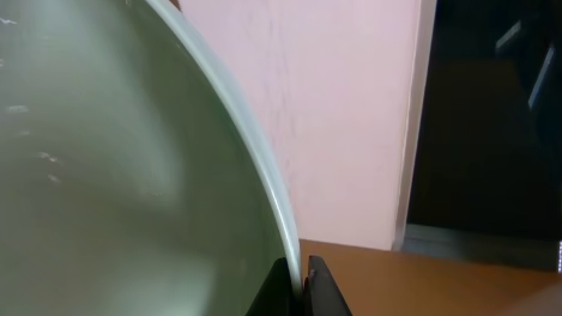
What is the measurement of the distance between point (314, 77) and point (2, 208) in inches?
20.78

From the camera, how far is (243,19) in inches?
22.68

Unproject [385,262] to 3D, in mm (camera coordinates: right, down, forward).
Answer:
(248, 248, 919)

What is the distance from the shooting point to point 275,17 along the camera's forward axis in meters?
0.562

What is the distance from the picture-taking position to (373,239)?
91.6cm

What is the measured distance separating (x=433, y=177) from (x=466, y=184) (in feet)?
0.234

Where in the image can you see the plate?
(70,174)

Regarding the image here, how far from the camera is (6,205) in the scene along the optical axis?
0.455 ft

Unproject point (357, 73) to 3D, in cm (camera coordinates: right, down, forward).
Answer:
(12.0, -13.2, 60.0)

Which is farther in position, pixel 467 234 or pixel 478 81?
pixel 467 234

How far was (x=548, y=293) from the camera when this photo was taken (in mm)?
800

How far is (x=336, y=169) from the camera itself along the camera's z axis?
0.766 m

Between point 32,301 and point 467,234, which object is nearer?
point 32,301

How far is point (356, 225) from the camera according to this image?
2.902 feet

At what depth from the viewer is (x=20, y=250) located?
14.4 cm

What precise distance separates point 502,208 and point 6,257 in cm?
90.0

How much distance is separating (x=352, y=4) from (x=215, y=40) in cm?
22.3

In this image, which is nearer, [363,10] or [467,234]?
[363,10]
